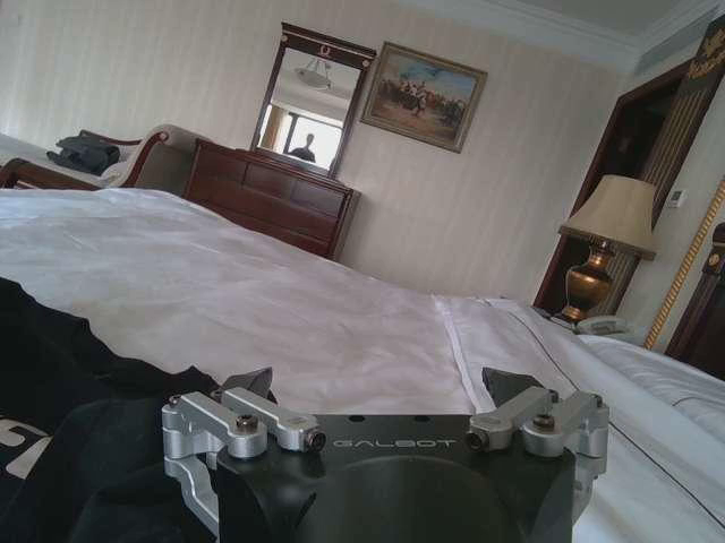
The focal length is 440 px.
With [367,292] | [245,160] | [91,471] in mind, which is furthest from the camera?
[245,160]

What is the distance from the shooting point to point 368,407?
58.0 centimetres

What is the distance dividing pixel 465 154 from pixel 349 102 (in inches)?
37.88

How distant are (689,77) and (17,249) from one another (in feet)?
9.584

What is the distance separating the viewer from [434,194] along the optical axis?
11.262ft

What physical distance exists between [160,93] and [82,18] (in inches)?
33.84

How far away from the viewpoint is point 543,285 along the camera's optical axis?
335.3 centimetres

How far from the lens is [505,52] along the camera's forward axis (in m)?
3.226

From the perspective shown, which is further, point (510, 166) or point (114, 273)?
point (510, 166)

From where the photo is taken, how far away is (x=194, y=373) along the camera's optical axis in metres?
0.510

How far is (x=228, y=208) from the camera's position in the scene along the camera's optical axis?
122.78 inches

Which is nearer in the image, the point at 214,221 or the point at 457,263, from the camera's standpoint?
the point at 214,221

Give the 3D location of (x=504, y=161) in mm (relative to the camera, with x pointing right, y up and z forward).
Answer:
(1118, 859, 3337)

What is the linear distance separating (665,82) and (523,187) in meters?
1.062

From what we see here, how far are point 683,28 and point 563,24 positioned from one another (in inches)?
31.72

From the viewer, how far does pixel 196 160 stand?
309.9 centimetres

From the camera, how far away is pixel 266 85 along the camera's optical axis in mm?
3445

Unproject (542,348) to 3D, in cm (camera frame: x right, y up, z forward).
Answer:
(38.6, -15.5, 91.9)

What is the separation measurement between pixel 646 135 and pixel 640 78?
373 millimetres

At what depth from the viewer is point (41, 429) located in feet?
1.171

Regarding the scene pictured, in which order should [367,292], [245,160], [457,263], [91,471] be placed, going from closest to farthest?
[91,471] → [367,292] → [245,160] → [457,263]

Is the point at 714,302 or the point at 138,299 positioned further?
the point at 714,302

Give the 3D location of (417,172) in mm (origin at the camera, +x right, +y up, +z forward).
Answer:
(469, 790, 3422)
